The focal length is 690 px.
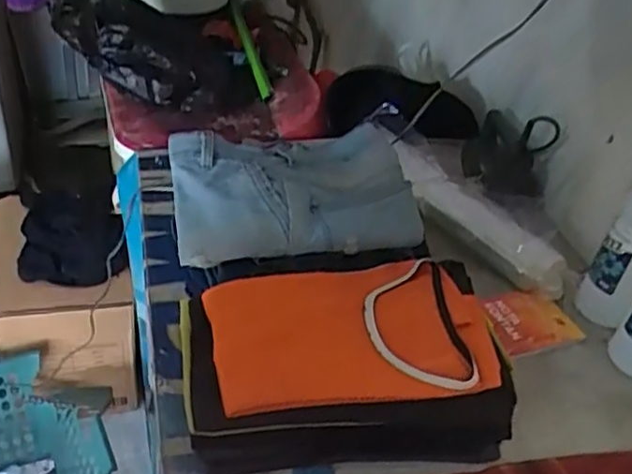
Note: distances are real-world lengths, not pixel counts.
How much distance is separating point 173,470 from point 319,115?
0.801m

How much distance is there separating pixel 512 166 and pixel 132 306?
32.07 inches

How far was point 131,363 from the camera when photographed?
1583 mm

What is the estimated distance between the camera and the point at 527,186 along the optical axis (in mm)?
1134

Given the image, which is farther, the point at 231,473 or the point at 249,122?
the point at 249,122

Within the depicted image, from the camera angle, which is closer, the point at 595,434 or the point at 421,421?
the point at 421,421

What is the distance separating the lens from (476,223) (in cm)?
108.0

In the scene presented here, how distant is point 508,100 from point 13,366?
1110 millimetres

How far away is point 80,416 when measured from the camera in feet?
4.724

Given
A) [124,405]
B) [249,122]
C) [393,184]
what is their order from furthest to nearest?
1. [124,405]
2. [249,122]
3. [393,184]

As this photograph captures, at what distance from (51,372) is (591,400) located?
3.709 feet

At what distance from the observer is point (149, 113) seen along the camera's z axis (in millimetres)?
1262

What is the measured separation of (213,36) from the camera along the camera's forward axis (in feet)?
4.626

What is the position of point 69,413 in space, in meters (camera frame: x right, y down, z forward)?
(-0.528, 0.378, 1.439)

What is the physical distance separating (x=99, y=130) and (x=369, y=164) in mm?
1957

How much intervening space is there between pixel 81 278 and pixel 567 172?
39.17 inches

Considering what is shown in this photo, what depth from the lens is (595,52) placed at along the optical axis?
104.7 centimetres

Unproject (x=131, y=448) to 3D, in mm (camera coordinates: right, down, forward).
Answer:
(-409, 467, 1488)

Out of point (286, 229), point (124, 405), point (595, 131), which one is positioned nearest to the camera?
point (286, 229)

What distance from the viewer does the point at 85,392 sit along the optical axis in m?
1.558

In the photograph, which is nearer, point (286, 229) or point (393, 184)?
point (286, 229)

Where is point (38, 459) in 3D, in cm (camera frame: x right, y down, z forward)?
(-62.7, 50.2, 150.7)

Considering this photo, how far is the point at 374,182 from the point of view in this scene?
90.1cm
